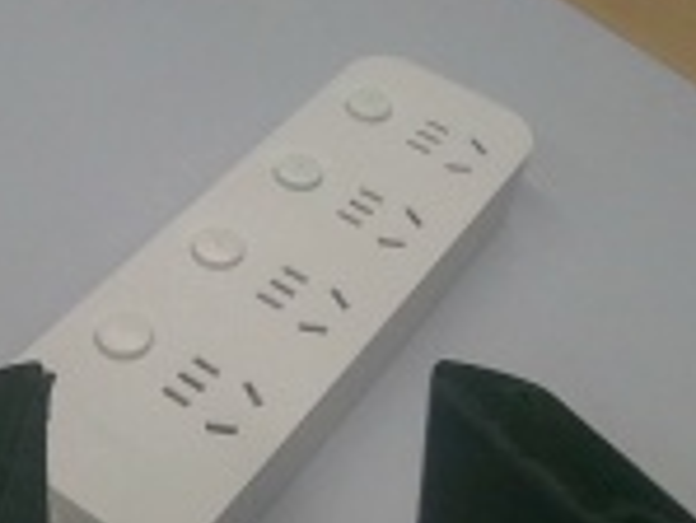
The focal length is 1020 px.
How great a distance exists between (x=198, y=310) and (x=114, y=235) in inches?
2.77

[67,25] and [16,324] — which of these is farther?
[67,25]

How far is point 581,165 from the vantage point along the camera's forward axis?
0.402m

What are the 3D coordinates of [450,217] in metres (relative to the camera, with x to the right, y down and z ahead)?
(0.028, -0.012, 0.318)

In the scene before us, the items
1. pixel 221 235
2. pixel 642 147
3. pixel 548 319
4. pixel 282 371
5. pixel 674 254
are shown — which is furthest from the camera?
pixel 642 147

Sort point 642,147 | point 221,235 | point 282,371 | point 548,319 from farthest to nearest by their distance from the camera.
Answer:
point 642,147 → point 548,319 → point 221,235 → point 282,371

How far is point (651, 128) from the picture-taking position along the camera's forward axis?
0.426 m

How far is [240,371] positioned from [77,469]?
0.051 m

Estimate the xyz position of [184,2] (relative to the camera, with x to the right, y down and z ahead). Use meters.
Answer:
(-0.068, -0.106, 0.426)

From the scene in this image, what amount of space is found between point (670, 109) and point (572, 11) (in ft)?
0.214

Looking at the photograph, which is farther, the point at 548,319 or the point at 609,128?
the point at 609,128

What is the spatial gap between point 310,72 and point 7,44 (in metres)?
0.118

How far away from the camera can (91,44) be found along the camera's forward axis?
39.5 cm

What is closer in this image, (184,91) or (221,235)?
(221,235)

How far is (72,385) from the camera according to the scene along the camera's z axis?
0.808 ft

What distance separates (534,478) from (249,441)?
0.171m

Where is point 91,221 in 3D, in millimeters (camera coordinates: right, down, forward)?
(-85, -14, 330)

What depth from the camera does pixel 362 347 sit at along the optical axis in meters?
0.275

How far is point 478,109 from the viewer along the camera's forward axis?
356 mm

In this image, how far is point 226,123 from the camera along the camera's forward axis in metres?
0.379

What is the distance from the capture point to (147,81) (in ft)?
1.270

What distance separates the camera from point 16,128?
13.93 inches

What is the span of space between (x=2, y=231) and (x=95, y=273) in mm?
35
